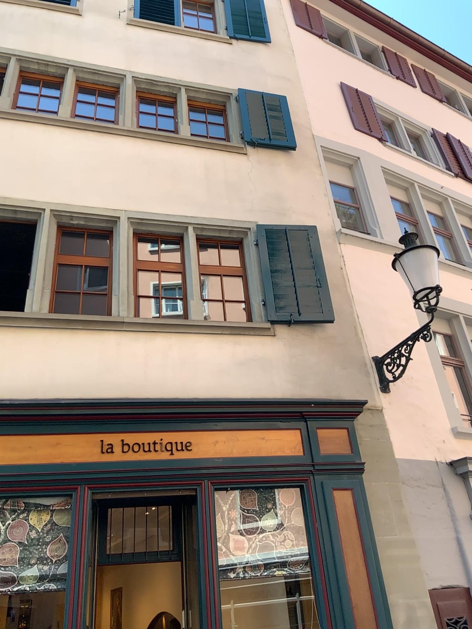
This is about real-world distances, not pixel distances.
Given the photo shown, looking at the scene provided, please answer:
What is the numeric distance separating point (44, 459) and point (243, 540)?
185 centimetres

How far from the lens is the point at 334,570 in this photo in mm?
4434

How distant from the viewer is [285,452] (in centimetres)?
494

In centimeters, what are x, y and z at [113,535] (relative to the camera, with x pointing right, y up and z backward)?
(-104, -187, -441)

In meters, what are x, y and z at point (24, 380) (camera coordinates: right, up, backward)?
(-1.90, -0.61, -4.72)

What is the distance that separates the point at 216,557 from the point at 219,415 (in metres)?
1.23

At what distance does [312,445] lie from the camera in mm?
4973

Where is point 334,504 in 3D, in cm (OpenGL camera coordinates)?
(87, -171, -471)

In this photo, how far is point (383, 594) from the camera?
14.5ft

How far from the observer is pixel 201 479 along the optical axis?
15.2 feet

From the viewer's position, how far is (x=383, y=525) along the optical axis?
15.8ft

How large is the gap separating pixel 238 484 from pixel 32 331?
2385 mm

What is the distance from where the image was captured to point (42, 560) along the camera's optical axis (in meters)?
4.18

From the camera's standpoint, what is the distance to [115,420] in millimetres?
4711

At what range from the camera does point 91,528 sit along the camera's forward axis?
14.1ft
